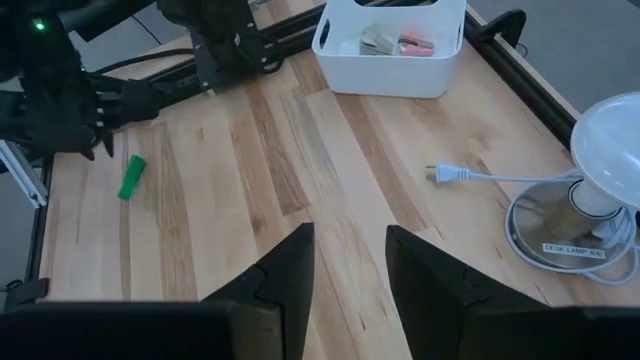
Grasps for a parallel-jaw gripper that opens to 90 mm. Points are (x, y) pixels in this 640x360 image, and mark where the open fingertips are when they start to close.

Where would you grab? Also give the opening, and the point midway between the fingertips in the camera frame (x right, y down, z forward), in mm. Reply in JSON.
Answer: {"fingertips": [[121, 178], [146, 179]], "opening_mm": 47, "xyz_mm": [-293, -4, 510]}

